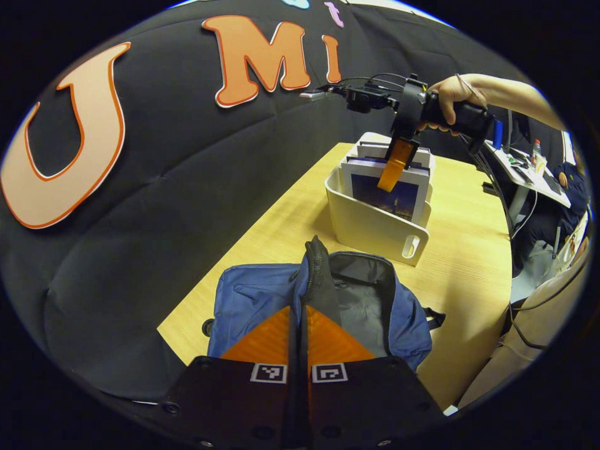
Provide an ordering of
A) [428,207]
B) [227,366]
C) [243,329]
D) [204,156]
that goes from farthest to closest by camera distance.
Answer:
[428,207]
[204,156]
[243,329]
[227,366]

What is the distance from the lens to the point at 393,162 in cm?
26.6

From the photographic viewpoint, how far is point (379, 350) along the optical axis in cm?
27.6

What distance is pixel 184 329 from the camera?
38.4 centimetres

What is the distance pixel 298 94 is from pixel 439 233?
0.61m

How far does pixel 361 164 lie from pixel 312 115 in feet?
1.35

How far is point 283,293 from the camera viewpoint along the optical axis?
33.4cm

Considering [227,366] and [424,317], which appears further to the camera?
[424,317]

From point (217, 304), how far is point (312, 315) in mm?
265

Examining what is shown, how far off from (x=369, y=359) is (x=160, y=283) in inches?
18.36

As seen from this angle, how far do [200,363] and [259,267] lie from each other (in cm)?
31.0

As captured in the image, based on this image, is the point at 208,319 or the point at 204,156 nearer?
the point at 204,156

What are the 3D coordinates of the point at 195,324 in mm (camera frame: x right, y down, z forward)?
(-260, 282, 394)

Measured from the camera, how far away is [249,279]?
34.8 cm

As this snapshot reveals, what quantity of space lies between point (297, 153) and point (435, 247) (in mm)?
538

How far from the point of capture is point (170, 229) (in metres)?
0.35

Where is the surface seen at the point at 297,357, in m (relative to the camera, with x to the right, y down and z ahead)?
(-0.001, 0.072, 0.077)

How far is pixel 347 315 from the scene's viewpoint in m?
0.35

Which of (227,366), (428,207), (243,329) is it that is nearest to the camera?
(227,366)

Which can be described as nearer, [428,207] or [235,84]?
[235,84]

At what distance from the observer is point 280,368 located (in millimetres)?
62

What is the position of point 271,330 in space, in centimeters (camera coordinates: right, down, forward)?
(-1.6, 7.0, 10.1)

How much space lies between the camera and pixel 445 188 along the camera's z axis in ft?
1.87
